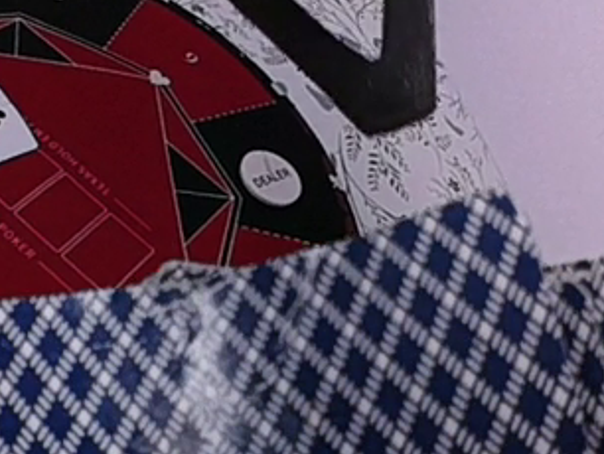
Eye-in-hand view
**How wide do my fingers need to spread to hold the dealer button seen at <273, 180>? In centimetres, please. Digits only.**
4.9

